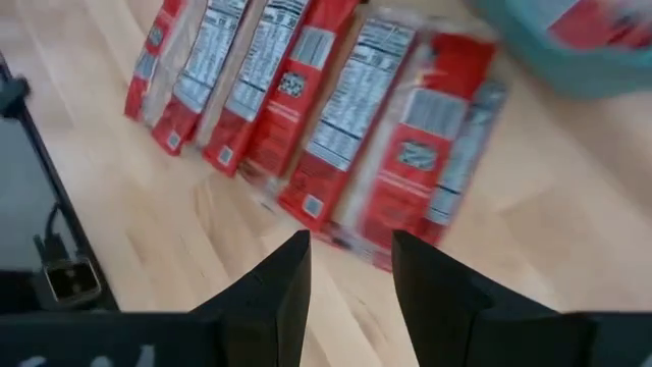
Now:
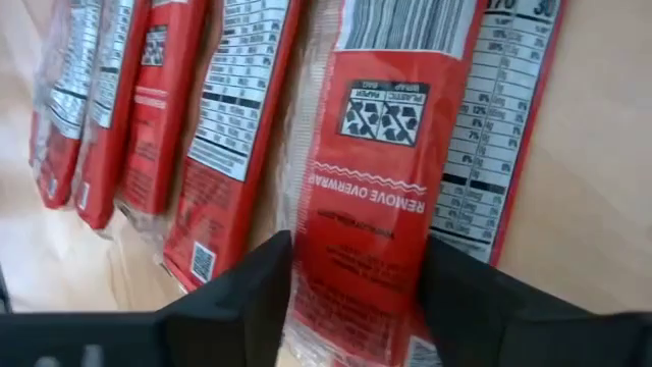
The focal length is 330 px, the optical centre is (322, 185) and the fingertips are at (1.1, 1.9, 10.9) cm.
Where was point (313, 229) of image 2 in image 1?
[375, 199]
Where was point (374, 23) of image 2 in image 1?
[420, 115]
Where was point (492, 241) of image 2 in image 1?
[449, 213]
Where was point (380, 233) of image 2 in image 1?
[408, 204]
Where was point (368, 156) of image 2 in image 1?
[408, 172]
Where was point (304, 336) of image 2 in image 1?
[363, 244]
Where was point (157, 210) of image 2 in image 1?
[280, 174]
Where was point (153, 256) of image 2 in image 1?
[251, 195]
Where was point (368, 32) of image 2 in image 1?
[417, 118]
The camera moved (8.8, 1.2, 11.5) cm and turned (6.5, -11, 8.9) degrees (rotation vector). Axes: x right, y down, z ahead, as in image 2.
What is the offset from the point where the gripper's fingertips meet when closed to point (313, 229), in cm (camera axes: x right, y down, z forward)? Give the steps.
Same point in image 1: (375, 199)
Lens distortion: small
Without the rotation = (375, 199) rotated by (-6.5, 11, -8.9) degrees = (448, 224)
Disparity in x = 448 - 313 = 135 px
Pixels from centre = 448 - 322 = 126 px
Depth = (focal length * move right - pixels from centre * move ahead) / disparity = (330 * 8.8 - 126 * 11.5) / 135 = (2904 - 1449) / 135 = 1455 / 135 = 10.8 cm
Right of the camera = (x - centre x) * depth / focal length = (313 - 322) * 10.8 / 330 = -0.3 cm
Down from the camera = (y - centre y) * depth / focal length = (229 - 185) * 10.8 / 330 = 1.4 cm
Offset = (right, down, depth) - fingertips = (-0.3, 1.4, 10.8) - (1.1, 1.9, 10.9) = (-1.4, -0.5, -0.1) cm
Would the fingertips close on that exact spot? yes
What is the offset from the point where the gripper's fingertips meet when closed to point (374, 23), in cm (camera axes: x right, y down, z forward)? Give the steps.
Same point in image 1: (420, 115)
Lens distortion: small
Without the rotation = (420, 115) rotated by (-6.5, 11, -8.9) degrees = (481, 129)
Disparity in x = 481 - 374 = 107 px
Pixels from centre = 481 - 322 = 159 px
Depth = (focal length * move right - pixels from centre * move ahead) / disparity = (330 * 8.8 - 159 * 11.5) / 107 = (2904 - 1828.5) / 107 = 1075.5 / 107 = 10.1 cm
Right of the camera = (x - centre x) * depth / focal length = (374 - 322) * 10.1 / 330 = 1.6 cm
Down from the camera = (y - centre y) * depth / focal length = (23 - 185) * 10.1 / 330 = -5.0 cm
Offset = (right, down, depth) - fingertips = (1.6, -5.0, 10.1) - (1.1, 1.9, 10.9) = (0.5, -6.9, -0.8) cm
Would the fingertips close on that exact spot? no
